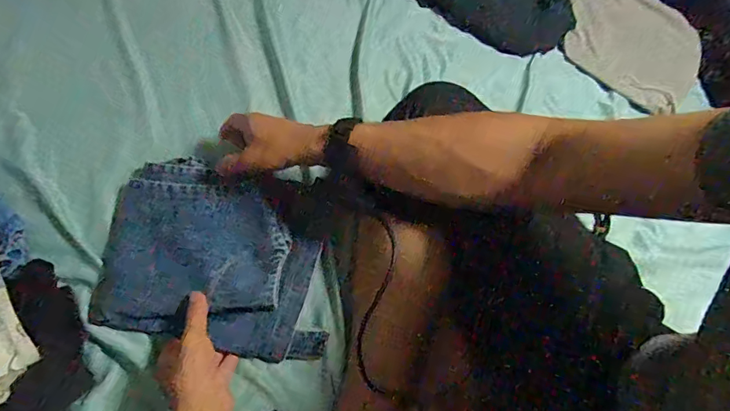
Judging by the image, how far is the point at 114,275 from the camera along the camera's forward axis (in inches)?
20.46

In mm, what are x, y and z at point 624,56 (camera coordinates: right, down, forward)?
(399, -231, 741)

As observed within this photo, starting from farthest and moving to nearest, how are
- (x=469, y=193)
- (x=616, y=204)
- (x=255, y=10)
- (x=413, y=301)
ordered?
(x=255, y=10)
(x=413, y=301)
(x=469, y=193)
(x=616, y=204)

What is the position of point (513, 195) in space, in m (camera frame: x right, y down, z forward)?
(0.129, -0.009, 0.414)

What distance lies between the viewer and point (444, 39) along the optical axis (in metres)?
0.722

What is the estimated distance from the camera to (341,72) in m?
0.674

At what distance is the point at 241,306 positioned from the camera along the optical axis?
0.504 meters

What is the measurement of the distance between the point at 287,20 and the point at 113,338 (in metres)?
0.503

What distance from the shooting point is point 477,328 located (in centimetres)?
44.6

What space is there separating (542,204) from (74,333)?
505 mm

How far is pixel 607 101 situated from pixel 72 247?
76.3 cm

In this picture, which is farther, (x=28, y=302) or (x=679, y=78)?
(x=679, y=78)

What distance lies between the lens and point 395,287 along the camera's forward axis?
495 millimetres

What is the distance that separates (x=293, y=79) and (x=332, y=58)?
0.069 m

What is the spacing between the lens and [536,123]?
399 millimetres

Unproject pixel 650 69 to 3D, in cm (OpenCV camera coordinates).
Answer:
(43.3, -20.7, 73.4)

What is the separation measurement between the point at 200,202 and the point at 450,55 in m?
0.441

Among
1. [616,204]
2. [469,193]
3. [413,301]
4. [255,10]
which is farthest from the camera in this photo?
[255,10]

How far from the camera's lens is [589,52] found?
29.29 inches

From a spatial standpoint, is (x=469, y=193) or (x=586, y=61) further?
(x=586, y=61)

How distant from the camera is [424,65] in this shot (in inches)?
28.12

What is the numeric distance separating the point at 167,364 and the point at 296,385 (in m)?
0.143

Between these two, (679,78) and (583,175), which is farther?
(679,78)
